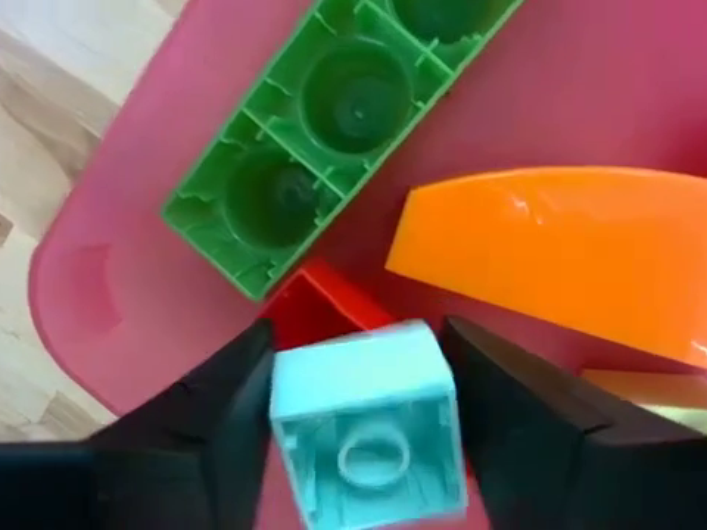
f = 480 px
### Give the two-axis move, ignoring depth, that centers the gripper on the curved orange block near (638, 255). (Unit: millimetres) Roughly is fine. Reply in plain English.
55 mm to the right and 23 mm up, then it's aligned.

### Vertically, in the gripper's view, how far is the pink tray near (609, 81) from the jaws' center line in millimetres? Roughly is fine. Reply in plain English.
Looks like 57 mm up.

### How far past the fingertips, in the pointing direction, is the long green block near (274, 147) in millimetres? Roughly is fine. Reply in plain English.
24 mm or so.

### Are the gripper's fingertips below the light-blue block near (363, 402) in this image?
No.

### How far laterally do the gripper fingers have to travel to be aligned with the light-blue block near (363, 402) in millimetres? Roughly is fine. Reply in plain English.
Approximately 4 mm to the left.

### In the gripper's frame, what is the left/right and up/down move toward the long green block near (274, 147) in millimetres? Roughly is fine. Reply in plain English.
The move is 22 mm to the left and 41 mm up.

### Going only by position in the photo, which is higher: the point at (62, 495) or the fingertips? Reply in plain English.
In the photo, the fingertips appear higher than the point at (62, 495).

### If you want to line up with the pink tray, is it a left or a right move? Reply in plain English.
Hmm, right.

